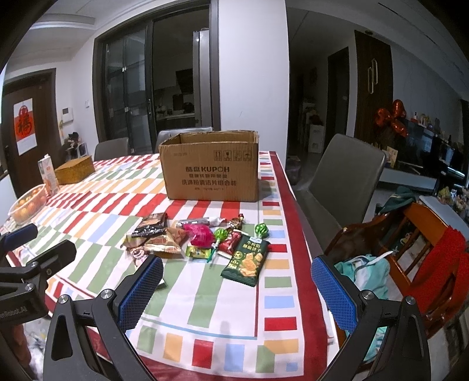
nearer to lens (the green cracker packet at <243, 269> / the cardboard box at <214, 166>): The green cracker packet
3D distance between the cardboard box at <214, 166> and the green cracker packet at <243, 269>: 9.2in
the green cracker packet at <243, 269> width (real): 1.9in
the pink pouch depth: 11.6in
